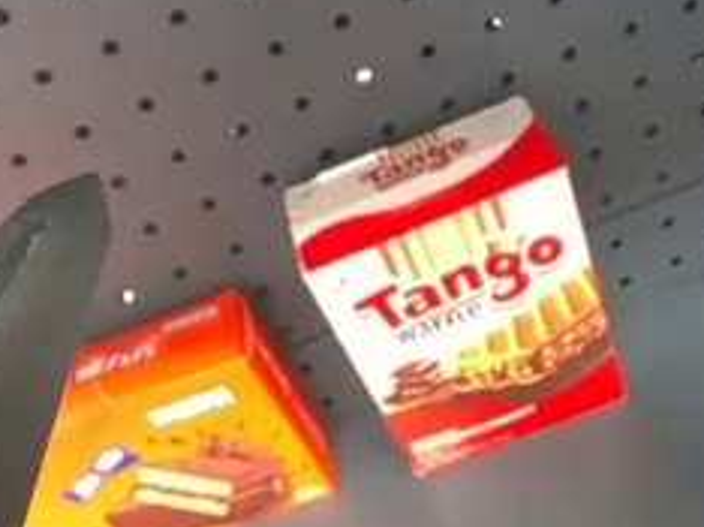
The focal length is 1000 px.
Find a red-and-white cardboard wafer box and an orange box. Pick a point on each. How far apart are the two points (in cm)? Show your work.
Red-and-white cardboard wafer box: at (434, 227), depth ~ 30.9 cm
Orange box: at (188, 456), depth ~ 36.0 cm
Gap in the image plane ~ 11.9 cm
Depth gap = 36.0 - 30.9 = 5.1 cm
Total distance = sqrt(gap in the image plane**2 + depth gap**2) = sqrt(11.9**2 + 5.1**2) = 12.9 cm
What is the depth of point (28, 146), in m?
0.310
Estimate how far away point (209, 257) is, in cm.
35.5
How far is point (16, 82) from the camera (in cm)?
29.7
